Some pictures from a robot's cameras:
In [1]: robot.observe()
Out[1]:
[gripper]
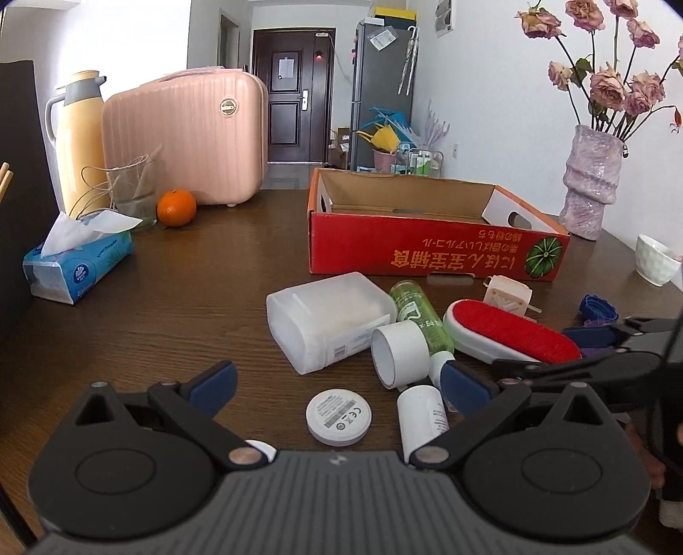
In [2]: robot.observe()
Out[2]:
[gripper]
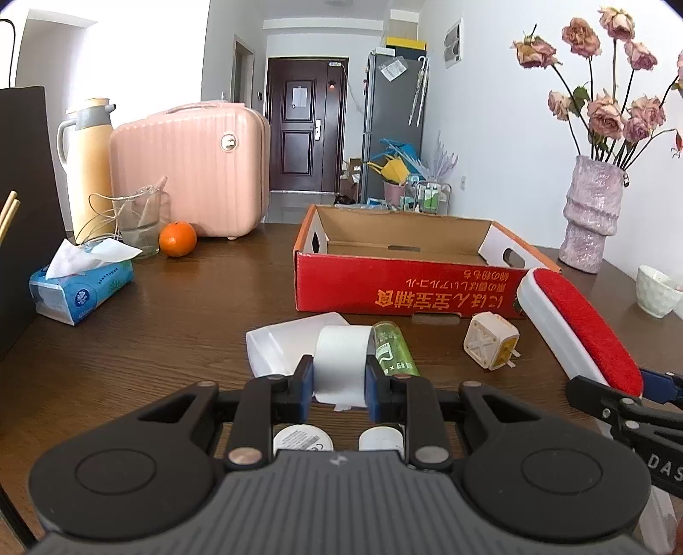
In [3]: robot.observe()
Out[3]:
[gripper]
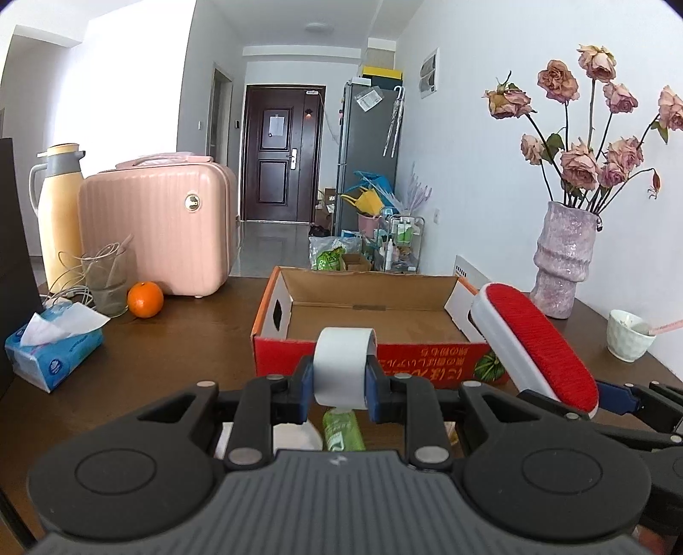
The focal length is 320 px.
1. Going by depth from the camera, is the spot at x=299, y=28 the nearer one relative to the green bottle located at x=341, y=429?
No.
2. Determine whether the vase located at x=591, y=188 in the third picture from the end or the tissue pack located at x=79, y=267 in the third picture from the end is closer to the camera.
The closer one is the tissue pack.
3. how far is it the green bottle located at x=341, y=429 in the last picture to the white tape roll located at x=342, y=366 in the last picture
Looks like 16.8 centimetres.
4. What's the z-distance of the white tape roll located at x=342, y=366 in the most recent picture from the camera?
It's 12.8 centimetres away.
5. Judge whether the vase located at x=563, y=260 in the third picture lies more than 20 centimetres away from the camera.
Yes.
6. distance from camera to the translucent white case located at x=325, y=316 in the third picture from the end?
Depth: 22.3 centimetres.
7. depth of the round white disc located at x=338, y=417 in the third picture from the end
The depth is 18.5 centimetres.
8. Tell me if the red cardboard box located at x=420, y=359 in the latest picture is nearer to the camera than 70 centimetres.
Yes.
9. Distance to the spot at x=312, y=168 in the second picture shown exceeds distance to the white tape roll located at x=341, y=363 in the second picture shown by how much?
The spot at x=312, y=168 in the second picture shown sits 449.9 centimetres further back.
